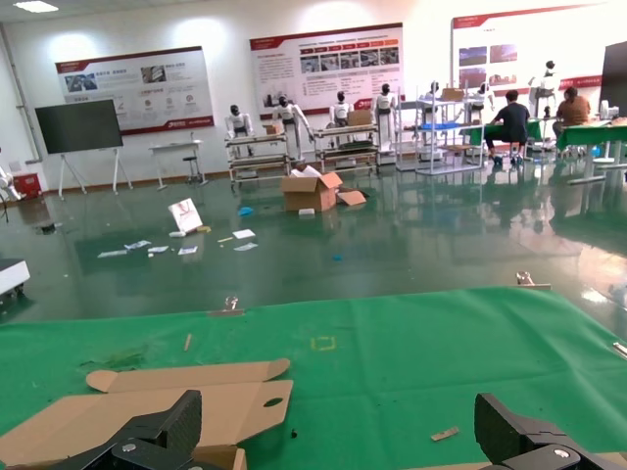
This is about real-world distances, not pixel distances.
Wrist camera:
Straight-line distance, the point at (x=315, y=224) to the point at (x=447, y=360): 3.56 m.
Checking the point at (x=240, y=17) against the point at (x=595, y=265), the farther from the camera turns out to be the point at (x=240, y=17).
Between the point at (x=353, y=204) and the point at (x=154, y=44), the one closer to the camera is the point at (x=353, y=204).
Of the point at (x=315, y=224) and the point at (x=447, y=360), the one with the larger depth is the point at (x=315, y=224).
